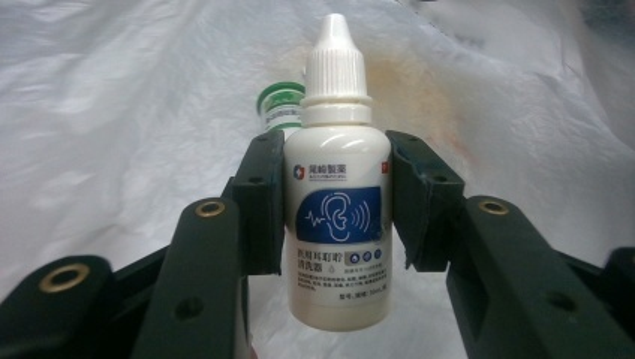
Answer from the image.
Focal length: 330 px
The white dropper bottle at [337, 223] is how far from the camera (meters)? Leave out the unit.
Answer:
0.089
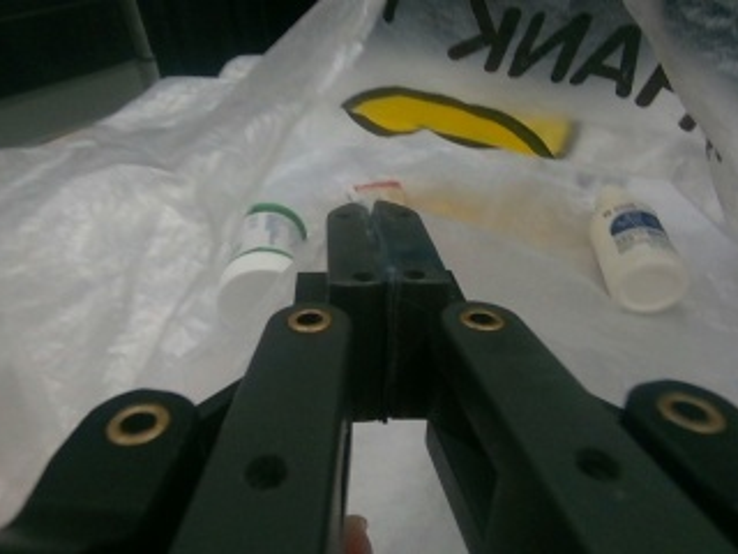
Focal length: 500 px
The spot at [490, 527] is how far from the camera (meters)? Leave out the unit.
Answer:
0.065
